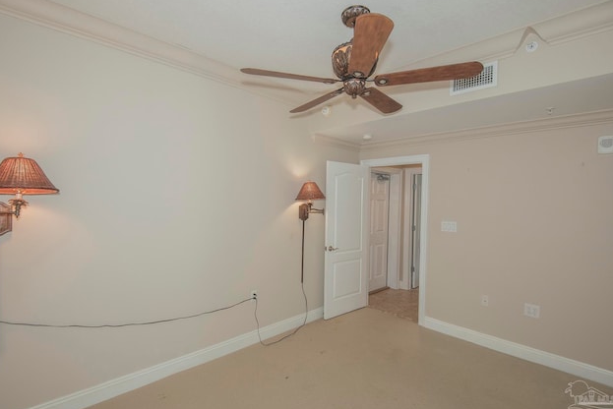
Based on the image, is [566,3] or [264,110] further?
[264,110]

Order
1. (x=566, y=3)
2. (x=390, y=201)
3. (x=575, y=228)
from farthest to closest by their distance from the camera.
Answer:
(x=390, y=201), (x=575, y=228), (x=566, y=3)

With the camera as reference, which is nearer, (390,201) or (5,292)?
(5,292)

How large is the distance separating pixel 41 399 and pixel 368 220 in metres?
3.73

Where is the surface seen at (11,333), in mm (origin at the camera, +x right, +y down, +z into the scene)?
(-1911, 838, 1891)

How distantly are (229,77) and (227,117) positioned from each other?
38 centimetres

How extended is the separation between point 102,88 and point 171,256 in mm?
1409

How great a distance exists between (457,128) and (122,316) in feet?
12.1

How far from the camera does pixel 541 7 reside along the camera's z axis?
6.01 feet

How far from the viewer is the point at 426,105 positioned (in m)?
2.62

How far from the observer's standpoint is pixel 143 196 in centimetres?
239

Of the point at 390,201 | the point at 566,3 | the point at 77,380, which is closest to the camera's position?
the point at 566,3

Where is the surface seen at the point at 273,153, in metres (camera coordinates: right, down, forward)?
(-0.38, -0.57, 3.30)

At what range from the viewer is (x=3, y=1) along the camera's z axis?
179 centimetres

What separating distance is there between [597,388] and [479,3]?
3219mm

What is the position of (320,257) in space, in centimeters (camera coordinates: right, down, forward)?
(18, 70, 389)

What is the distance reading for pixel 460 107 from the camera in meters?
2.54

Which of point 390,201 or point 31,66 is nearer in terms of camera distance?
point 31,66

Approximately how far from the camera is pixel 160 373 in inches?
98.6

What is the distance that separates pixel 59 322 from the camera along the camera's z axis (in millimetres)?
2046

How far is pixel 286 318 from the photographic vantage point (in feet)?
11.5

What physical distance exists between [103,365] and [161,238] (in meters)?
1.03

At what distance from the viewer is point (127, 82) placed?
90.1 inches
